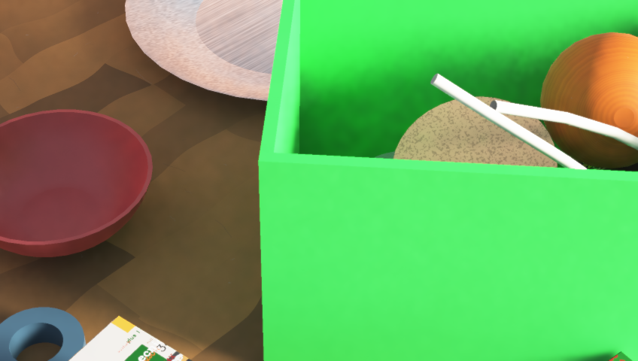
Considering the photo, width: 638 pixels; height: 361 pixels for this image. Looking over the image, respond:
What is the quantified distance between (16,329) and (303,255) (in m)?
0.19

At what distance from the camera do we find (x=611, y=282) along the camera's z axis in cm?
63.4

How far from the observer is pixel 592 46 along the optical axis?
689 millimetres

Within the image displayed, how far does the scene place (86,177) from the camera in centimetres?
81.9

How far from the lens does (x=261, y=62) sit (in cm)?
92.4

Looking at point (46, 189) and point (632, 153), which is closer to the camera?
point (632, 153)

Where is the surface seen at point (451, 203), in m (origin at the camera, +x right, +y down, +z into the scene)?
(0.069, 0.012, 0.601)

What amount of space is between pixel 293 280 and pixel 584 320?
167mm

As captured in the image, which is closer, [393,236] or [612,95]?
[393,236]

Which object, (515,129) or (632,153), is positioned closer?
(515,129)

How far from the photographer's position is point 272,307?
0.67 meters

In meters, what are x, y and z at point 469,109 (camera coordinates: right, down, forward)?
(0.092, -0.043, 0.704)

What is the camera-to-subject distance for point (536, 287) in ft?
2.10

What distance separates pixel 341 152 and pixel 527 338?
8.96 inches

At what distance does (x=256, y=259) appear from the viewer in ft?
2.53

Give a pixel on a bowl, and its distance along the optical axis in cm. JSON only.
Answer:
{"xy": [68, 180], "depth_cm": 81.8}

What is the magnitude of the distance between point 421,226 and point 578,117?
11.9 centimetres

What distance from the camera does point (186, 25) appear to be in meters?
0.96
